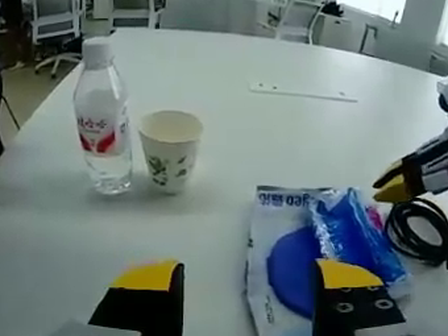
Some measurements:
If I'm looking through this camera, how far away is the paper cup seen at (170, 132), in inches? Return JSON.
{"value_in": 12.7}

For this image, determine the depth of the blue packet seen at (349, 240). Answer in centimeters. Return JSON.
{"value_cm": 26.7}

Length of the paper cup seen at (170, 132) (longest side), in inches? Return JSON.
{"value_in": 3.8}

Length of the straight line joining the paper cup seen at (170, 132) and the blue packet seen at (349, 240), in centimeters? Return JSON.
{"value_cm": 23.7}

